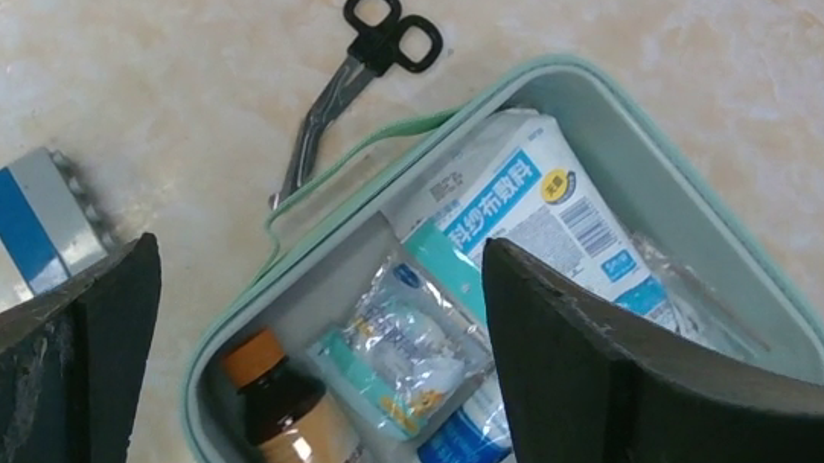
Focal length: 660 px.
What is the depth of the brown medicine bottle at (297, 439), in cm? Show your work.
Actual size ≈ 4.0 cm
Endpoints: (266, 461), (340, 410)
Size in pixels = √((340 − 266)² + (461 − 410)²) = 90 px
Distance = focal length × actual size / size in pixels = 660 × 4.0 / 90 = 29.3 cm
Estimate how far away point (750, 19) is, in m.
0.439
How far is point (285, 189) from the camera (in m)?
0.364
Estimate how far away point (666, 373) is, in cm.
7.5
